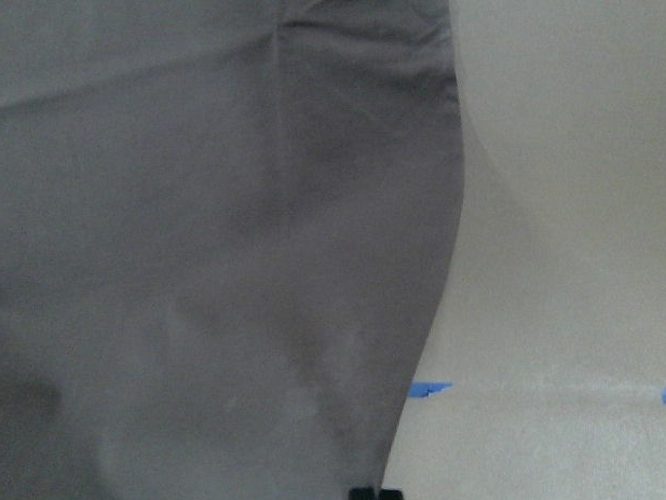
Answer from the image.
Q: Looking at this photo, what's the depth of the spot at <597, 230>? Tell me briefly.
A: Close to 0.282 m.
Q: What's the camera depth reading for the spot at <545, 456>? Tell me briefly.
A: That's 0.301 m.
Q: depth of the spot at <296, 118>
Tell me briefly.
A: Roughly 0.320 m.
Q: Depth of the spot at <506, 162> from the viewer? Tell me briefly.
A: It's about 0.291 m away.
Q: Find the distance between the spot at <513, 395> and the camera. Tell me briefly.
A: 0.301 m or so.
Q: Does the spot at <227, 72> lie beyond 0.1 m of the camera?
A: yes
Q: Compute the depth of the spot at <508, 199> in camera coordinates. Tell me briefly.
A: Depth: 0.293 m.
